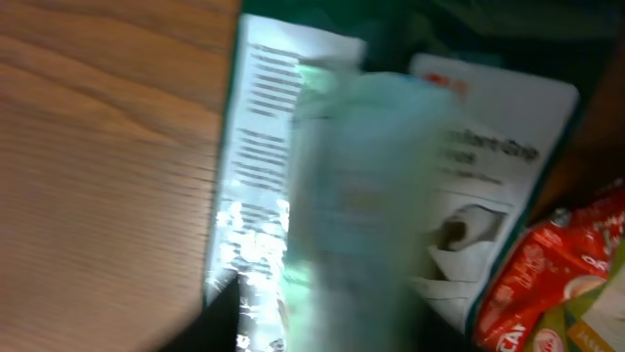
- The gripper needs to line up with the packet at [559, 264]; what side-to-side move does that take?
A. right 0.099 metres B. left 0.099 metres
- A.
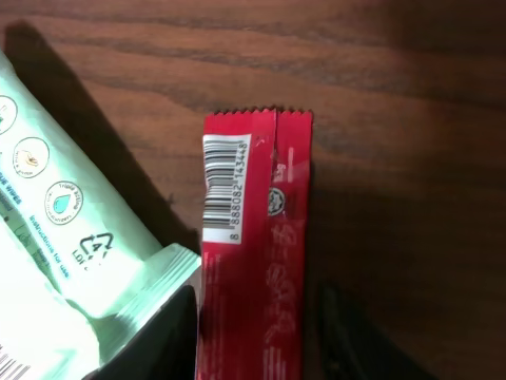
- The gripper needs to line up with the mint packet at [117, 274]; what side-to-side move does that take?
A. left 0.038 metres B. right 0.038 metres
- A.
